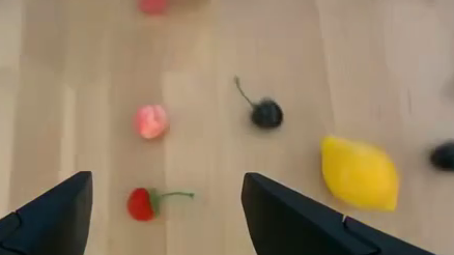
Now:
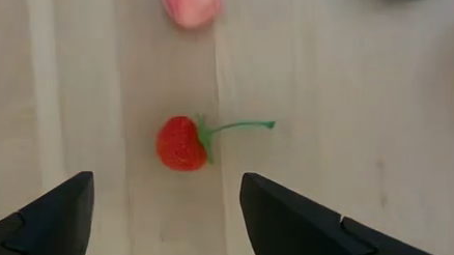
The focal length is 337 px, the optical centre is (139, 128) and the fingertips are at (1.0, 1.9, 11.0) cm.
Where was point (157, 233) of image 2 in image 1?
out of view
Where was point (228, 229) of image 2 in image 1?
out of view
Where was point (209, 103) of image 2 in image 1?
[159, 181]
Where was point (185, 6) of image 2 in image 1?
[144, 128]
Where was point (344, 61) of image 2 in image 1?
[234, 162]
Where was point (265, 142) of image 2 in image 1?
[190, 206]
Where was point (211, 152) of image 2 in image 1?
[159, 210]
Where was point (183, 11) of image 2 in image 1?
[143, 131]
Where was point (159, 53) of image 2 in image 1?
[132, 152]
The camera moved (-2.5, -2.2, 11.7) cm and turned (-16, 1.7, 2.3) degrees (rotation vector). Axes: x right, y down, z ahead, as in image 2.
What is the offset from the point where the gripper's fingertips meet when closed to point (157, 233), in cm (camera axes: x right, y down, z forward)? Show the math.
In image 1: out of view, so can't triangulate
Depth: about 15.9 cm
Right of the camera = (x - centre x) * depth / focal length = (157 - 139) * 15.9 / 337 = 0.8 cm
Down from the camera = (y - centre y) * depth / focal length = (233 - 128) * 15.9 / 337 = 5.0 cm
Offset = (right, down, depth) - fingertips = (0.8, 5.0, 15.9) - (1.0, 1.9, 11.0) = (-0.2, 3.1, 4.9) cm
Would the fingertips close on that exact spot? no
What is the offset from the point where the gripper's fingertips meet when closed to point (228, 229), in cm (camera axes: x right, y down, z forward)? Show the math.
In image 1: out of view, so can't triangulate
Depth: about 15.5 cm
Right of the camera = (x - centre x) * depth / focal length = (228 - 139) * 15.5 / 337 = 4.1 cm
Down from the camera = (y - centre y) * depth / focal length = (229 - 128) * 15.5 / 337 = 4.6 cm
Offset = (right, down, depth) - fingertips = (4.1, 4.6, 15.5) - (1.0, 1.9, 11.0) = (3.1, 2.7, 4.5) cm
Would the fingertips close on that exact spot? no
